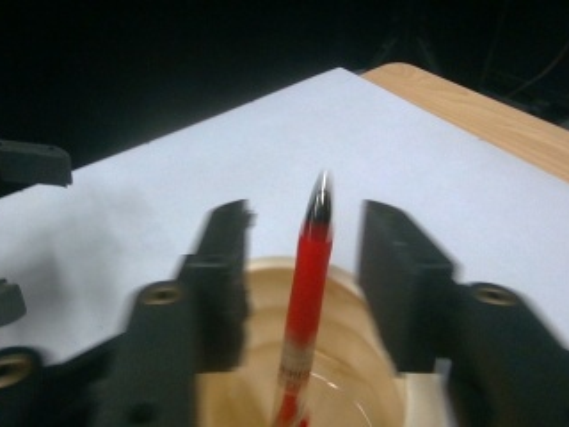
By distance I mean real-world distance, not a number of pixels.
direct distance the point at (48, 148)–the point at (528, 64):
1411 millimetres
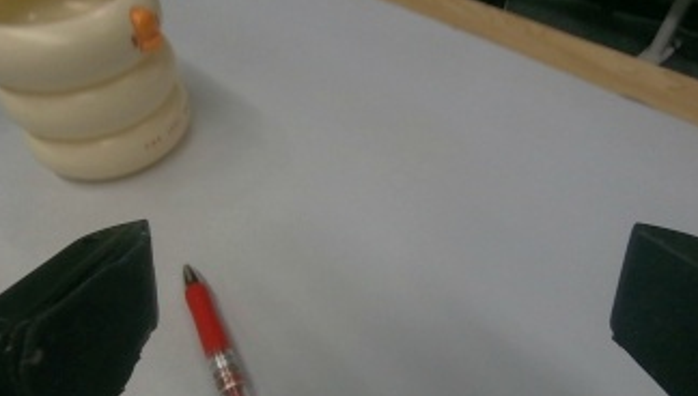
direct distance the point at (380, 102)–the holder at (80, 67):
192 millimetres
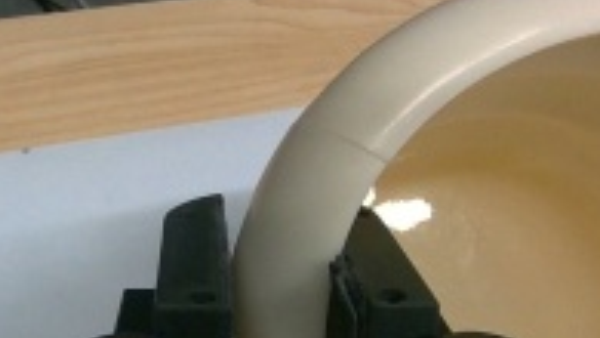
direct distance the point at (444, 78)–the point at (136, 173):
156 millimetres
